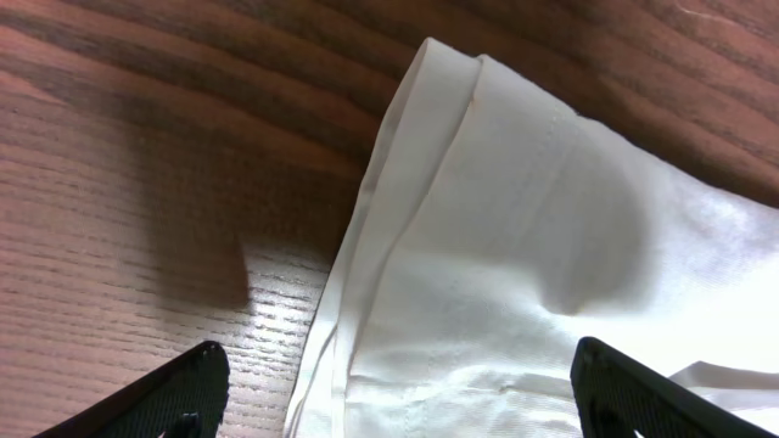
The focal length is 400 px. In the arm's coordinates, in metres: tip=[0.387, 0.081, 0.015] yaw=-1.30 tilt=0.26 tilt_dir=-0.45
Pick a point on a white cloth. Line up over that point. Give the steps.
White cloth: pixel (533, 239)
Spot straight below the gripper: (376, 315)
Error right in the picture ≈ 0.045 m
Error up in the picture ≈ 0.023 m
Picture right, in the arm's axes = (cos(yaw), sin(yaw)) = (cos(-1.30), sin(-1.30)) = (0.267, -0.964)
Picture up, in the arm's axes = (-sin(yaw), cos(yaw)) = (0.964, 0.267)
Move = error right × picture right + error up × picture up = 0.045 × (0.267, -0.964) + 0.023 × (0.964, 0.267) = (0.034, -0.037) m
Target = tip + move = (0.387, 0.081) + (0.034, -0.037) = (0.421, 0.044) m
Length of the move = √(0.034² + (-0.037)²) = 0.050 m
Lined up before the move (within 0.02 m)? 0.050 ≥ 0.02, so no
